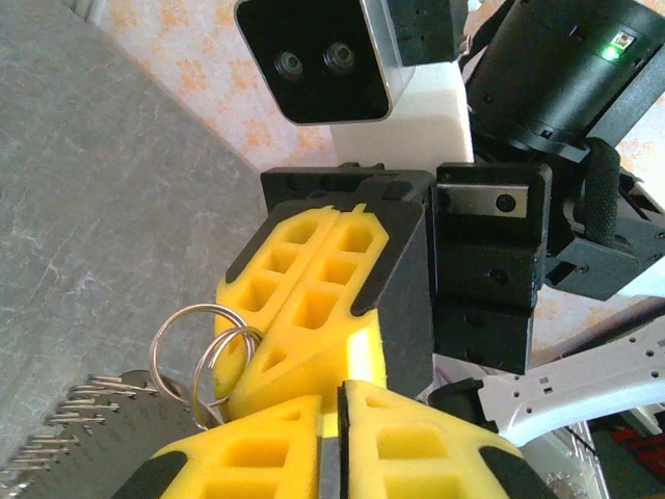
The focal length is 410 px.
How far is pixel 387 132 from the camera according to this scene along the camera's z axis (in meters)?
0.144

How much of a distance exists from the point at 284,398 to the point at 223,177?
571mm

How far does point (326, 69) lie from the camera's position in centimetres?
11.6

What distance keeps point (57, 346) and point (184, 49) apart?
1.689 ft

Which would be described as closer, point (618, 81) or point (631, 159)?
point (618, 81)

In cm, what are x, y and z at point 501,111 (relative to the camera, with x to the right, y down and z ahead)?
(7.4, -5.9, 17.4)

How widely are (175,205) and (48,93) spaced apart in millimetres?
201

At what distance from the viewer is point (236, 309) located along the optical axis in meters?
0.108

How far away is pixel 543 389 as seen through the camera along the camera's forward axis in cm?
39.6

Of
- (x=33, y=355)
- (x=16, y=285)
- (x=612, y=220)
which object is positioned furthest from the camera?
(x=16, y=285)

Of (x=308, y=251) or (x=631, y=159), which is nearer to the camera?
(x=308, y=251)

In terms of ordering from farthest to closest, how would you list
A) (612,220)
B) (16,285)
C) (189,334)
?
(189,334) > (16,285) > (612,220)

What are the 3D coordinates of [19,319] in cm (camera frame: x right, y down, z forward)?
(-25.4, 5.7, 33.4)

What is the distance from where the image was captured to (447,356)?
148 millimetres

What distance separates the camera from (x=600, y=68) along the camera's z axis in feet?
0.502

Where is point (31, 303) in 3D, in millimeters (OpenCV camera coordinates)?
(-254, 45, 348)

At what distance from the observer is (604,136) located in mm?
180

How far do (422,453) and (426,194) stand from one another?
77mm

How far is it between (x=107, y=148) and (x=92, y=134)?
0.079 ft

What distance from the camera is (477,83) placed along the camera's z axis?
180 mm

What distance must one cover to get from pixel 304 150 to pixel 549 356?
578 mm

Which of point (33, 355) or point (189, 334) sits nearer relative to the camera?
point (33, 355)

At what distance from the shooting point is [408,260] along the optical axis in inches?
4.13
